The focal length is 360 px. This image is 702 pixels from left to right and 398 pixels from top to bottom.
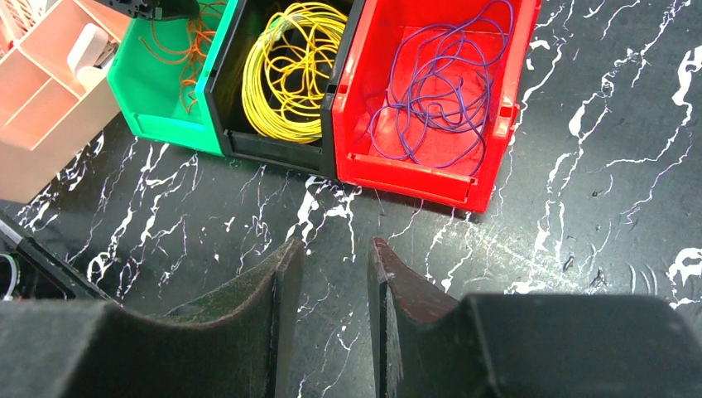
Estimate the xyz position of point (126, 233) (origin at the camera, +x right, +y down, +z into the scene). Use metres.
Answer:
(-0.250, 0.034, 0.394)

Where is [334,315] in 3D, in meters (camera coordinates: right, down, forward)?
(-0.014, 0.096, 0.307)

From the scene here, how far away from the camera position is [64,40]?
0.397 meters

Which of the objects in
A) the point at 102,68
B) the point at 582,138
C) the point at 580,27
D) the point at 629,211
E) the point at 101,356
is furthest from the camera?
the point at 102,68

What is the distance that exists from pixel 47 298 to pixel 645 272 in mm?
577

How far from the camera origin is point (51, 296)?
402mm

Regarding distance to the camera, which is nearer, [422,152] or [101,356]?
[101,356]

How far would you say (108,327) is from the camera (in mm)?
37

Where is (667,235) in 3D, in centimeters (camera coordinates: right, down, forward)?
(22.4, 2.3, 25.1)

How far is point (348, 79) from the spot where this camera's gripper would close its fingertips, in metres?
0.156

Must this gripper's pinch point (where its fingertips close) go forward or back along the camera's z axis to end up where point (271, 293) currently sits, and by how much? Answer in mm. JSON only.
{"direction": "back", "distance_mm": 53}

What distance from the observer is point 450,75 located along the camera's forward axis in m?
0.320

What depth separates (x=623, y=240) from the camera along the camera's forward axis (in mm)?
258

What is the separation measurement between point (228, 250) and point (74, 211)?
22.7 cm

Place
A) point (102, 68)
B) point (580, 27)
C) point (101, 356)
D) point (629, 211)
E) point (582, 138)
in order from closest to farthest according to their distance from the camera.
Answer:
point (101, 356)
point (629, 211)
point (582, 138)
point (580, 27)
point (102, 68)

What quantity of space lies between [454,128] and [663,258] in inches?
6.94

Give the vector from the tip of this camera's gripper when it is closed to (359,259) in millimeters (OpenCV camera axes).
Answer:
(15, 32, 162)

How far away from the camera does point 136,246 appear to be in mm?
386

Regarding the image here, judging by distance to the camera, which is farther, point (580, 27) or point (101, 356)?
point (580, 27)

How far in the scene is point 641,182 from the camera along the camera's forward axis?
263 mm

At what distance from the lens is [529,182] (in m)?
0.286

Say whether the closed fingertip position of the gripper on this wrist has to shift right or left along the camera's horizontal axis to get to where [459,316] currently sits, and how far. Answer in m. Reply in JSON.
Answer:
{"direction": "right", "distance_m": 0.020}

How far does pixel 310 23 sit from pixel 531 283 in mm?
300

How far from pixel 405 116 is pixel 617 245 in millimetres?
193

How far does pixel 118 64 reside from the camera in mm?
341

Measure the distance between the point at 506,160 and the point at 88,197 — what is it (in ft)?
1.512
